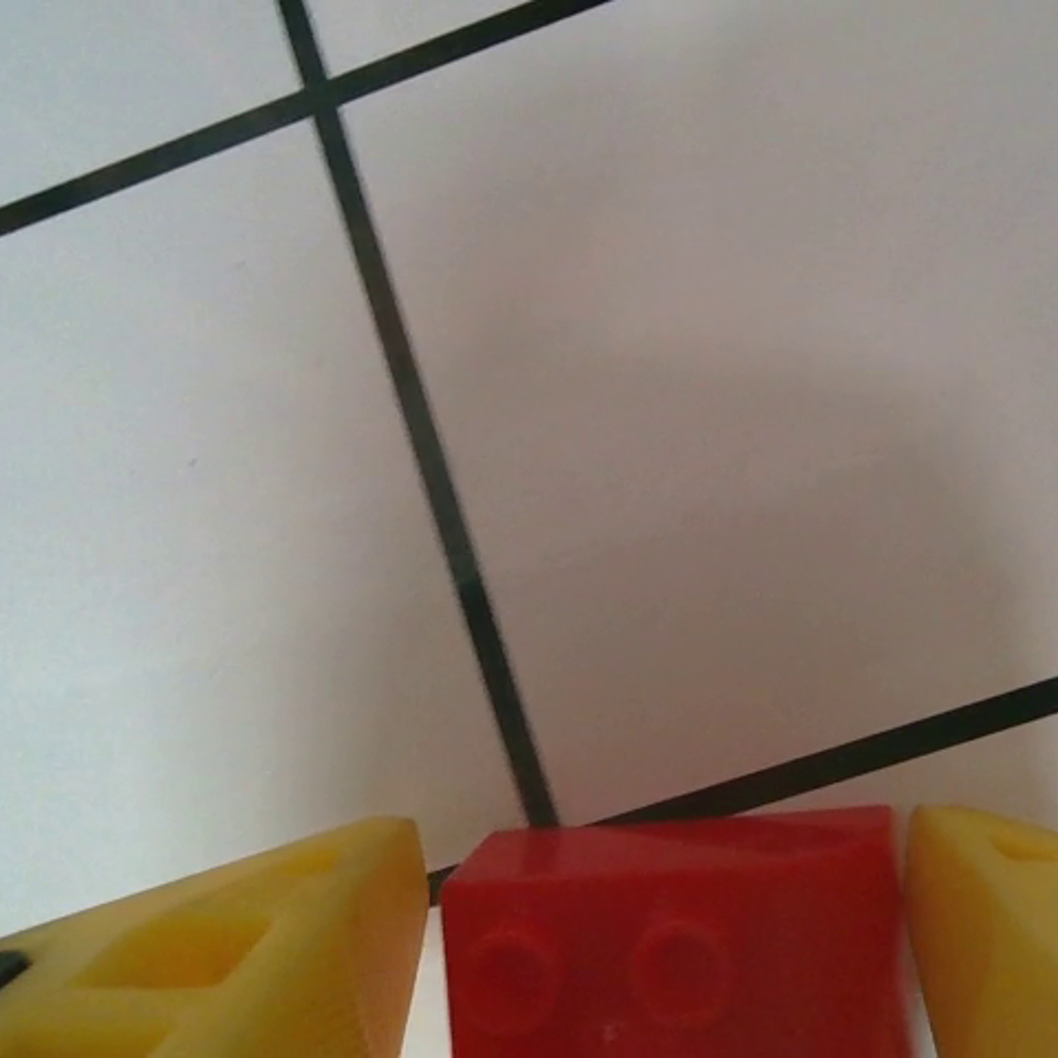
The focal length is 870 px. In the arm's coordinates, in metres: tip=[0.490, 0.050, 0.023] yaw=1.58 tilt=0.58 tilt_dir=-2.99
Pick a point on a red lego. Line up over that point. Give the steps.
Red lego: pixel (717, 937)
Spot straight below the gripper: (660, 859)
Error right in the image: about 0.006 m
Error up in the image: about -0.003 m
Image right, in the arm's axes = (cos(yaw), sin(yaw)) = (cos(1.58), sin(1.58)) = (-0.009, 1.000)
Image up, in the arm's axes = (-sin(yaw), cos(yaw)) = (-1.000, -0.009)
Move = error right * image right + error up * image up = 0.006 * (-0.009, 1.000) + (-0.003) * (-1.000, -0.009) = (0.003, 0.006) m
Goal = tip + move = (0.490, 0.050) + (0.003, 0.006) = (0.493, 0.056) m
Length of the move = sqrt(0.003^2 + 0.006^2) = 0.007 m
Lined up before the move (within 0.02 m)? 0.007 < 0.02, so yes
